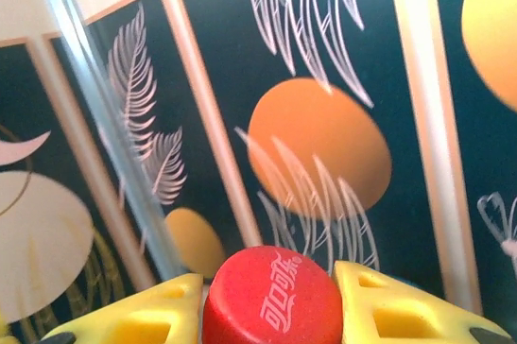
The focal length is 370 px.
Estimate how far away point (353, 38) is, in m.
0.458
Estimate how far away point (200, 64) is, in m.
0.608
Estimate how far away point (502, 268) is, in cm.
47.1
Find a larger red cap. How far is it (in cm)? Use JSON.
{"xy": [273, 305], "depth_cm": 7.5}
